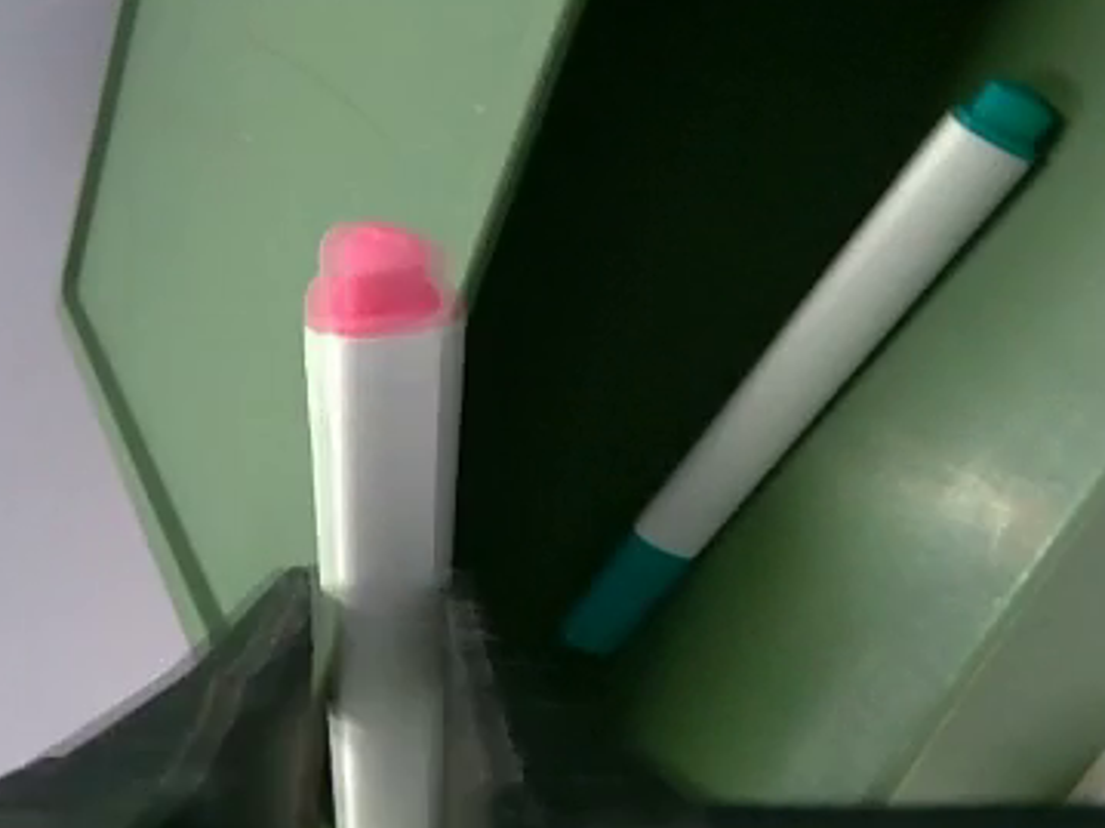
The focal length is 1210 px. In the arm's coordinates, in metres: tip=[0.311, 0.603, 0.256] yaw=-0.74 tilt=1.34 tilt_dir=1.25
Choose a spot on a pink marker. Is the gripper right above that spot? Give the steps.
Pink marker: pixel (383, 450)
Going straight down, the gripper lands at: (858, 621)
Error right in the picture ≈ 0.027 m (measured in the arm's xy plane; from this camera angle, the point appears left of the landing spot)
Error up in the picture ≈ 0.011 m
Picture right, in the arm's axes = (cos(yaw), sin(yaw)) = (cos(-0.74), sin(-0.74)) = (0.738, -0.674)
Picture up, in the arm's axes = (-sin(yaw), cos(yaw)) = (0.674, 0.738)
Move = error right × picture right + error up × picture up = 0.027 × (0.738, -0.674) + 0.011 × (0.674, 0.738) = (0.027, -0.010) m
New position = tip + move = (0.311, 0.603) + (0.027, -0.010) = (0.338, 0.593) m
Distance to move = √(0.027² + (-0.010)²) = 0.029 m
Lined up (within 0.02 m)? 0.029 ≥ 0.02, so no
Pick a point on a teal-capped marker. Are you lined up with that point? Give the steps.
Teal-capped marker: pixel (811, 373)
Going straight down, the gripper lands at: (858, 621)
Error right in the picture ≈ 0.006 m (measured in the arm's xy plane; from this camera angle, the point appears left of the landing spot)
Error up in the picture ≈ 0.037 m
Picture right, in the arm's axes = (cos(yaw), sin(yaw)) = (cos(-0.74), sin(-0.74)) = (0.738, -0.674)
Picture up, in the arm's axes = (-sin(yaw), cos(yaw)) = (0.674, 0.738)
Move = error right × picture right + error up × picture up = 0.006 × (0.738, -0.674) + 0.037 × (0.674, 0.738) = (0.029, 0.023) m
New position = tip + move = (0.311, 0.603) + (0.029, 0.023) = (0.340, 0.626) m
Distance to move = √(0.029² + 0.023²) = 0.037 m
Lined up (within 0.02 m)? 0.037 ≥ 0.02, so no
